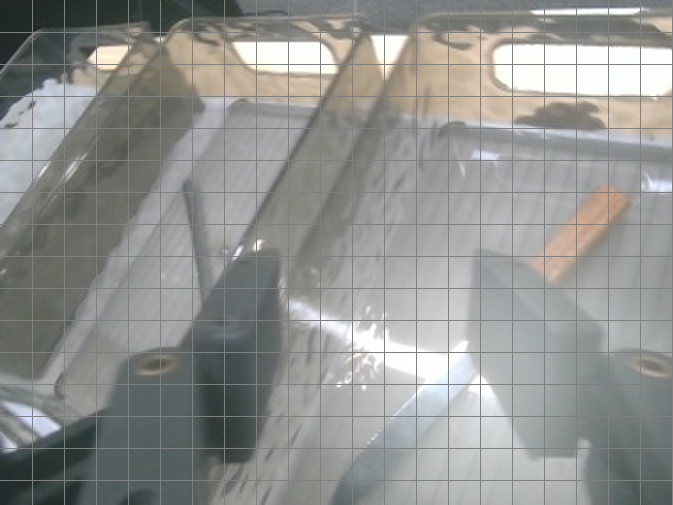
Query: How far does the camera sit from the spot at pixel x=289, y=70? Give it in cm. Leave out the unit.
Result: 31.6
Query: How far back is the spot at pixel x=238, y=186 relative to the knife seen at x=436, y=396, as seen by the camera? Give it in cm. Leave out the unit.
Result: 11.5
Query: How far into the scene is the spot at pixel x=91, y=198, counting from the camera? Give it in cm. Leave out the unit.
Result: 30.1
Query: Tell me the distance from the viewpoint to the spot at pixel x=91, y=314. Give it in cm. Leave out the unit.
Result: 31.4
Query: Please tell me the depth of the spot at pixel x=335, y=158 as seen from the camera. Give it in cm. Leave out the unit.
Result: 24.8
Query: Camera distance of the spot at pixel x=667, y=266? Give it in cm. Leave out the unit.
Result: 20.9
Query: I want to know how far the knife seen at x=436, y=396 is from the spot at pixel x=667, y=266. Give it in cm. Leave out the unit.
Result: 12.2
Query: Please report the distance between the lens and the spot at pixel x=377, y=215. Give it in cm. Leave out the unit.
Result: 24.1
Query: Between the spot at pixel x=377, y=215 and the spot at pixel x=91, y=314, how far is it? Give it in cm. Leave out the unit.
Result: 21.4
